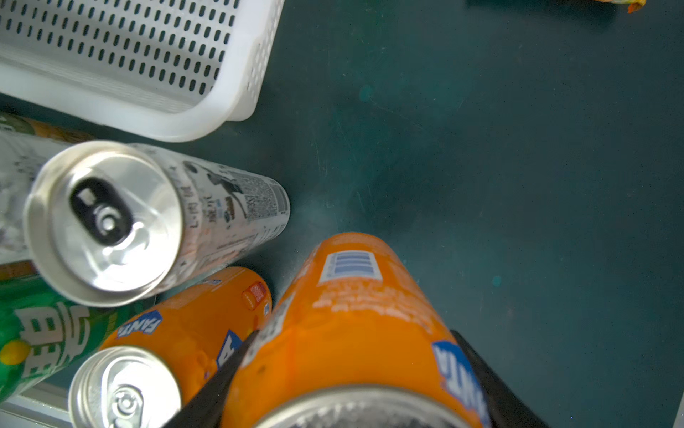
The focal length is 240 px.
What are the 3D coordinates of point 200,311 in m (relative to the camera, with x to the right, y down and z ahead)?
(-0.088, 0.056, 0.141)

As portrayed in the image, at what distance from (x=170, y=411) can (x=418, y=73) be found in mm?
270

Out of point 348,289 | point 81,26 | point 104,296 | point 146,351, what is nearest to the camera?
point 348,289

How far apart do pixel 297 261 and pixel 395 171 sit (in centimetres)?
12.6

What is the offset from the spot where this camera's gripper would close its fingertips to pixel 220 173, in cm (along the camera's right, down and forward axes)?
(-6.4, -6.8, 2.3)

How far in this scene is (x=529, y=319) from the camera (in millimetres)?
239

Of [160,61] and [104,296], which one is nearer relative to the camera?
[104,296]

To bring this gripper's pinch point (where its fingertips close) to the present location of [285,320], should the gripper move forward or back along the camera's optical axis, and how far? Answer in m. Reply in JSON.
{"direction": "back", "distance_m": 0.035}

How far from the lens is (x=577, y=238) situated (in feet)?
0.78

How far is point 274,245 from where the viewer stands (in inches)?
9.21

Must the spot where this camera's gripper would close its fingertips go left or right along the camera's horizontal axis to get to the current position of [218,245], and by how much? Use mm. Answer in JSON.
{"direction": "left", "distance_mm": 59}

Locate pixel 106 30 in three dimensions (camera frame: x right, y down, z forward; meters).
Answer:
(-0.227, -0.156, 0.225)

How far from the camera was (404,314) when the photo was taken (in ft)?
0.20

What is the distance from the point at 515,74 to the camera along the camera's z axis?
0.24 m

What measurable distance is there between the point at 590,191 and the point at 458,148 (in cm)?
13.8

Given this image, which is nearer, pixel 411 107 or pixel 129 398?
pixel 129 398

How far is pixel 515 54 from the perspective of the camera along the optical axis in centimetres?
23.5

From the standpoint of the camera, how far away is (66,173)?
3.35 inches

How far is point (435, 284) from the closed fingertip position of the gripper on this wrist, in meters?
0.17

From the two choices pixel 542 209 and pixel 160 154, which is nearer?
pixel 160 154

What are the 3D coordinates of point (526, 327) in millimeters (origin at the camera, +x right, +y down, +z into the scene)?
(177, 110, 239)

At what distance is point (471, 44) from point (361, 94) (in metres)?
0.12

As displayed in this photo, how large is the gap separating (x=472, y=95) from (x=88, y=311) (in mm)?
351

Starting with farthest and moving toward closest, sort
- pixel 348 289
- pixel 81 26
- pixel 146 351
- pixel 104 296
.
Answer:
pixel 81 26, pixel 146 351, pixel 104 296, pixel 348 289

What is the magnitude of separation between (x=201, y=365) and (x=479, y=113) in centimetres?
27.2

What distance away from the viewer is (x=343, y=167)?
0.23m

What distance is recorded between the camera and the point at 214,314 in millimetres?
147
